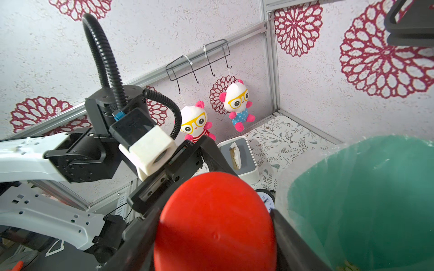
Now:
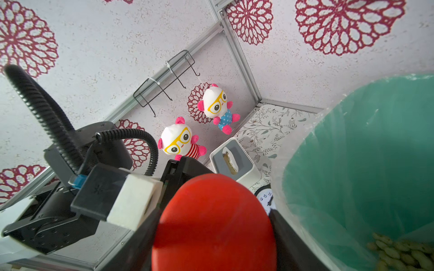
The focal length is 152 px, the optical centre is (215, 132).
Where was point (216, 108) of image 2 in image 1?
[236, 104]
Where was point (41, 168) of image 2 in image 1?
[69, 106]
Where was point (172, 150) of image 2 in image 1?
[186, 128]
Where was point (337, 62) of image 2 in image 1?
[365, 101]
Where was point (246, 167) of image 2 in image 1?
[248, 167]
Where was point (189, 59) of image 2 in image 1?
[225, 49]
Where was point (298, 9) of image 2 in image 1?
[345, 38]
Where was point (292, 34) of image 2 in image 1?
[331, 59]
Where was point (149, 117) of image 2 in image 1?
[173, 92]
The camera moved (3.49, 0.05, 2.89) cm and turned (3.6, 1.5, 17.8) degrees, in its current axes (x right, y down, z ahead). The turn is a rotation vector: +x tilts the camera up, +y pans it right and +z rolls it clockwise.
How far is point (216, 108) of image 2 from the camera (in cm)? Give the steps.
In image 1: (236, 104)
Lens distortion: small
Without the rotation = (236, 104) rotated by (-3.6, -1.5, -17.8) degrees = (224, 109)
Disparity in x = 224 - 216 = 8 px, too small to triangulate
Depth ≈ 60.0 cm
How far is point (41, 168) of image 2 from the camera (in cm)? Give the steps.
In image 1: (69, 106)
Lens distortion: small
Without the rotation = (69, 106) rotated by (-3.6, -1.5, -17.8) degrees = (62, 163)
Disparity in x = 62 - 41 = 21 px
Pixels from centre = 62 - 215 = -153 px
Depth = (focal length · move right - pixels from centre · move ahead) / disparity = (152 · 3.49 - (-153) · 2.89) / 21 = (530.48 - (-442.17)) / 21 = 972.65 / 21 = 46.3 cm
